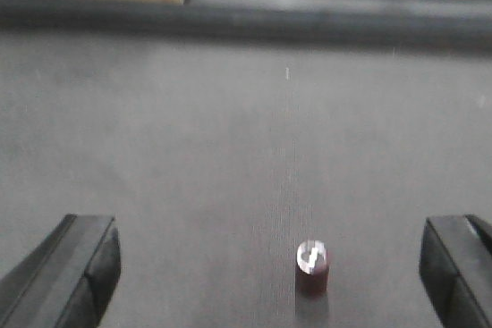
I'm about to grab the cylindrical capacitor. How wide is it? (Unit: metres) 0.027 meters
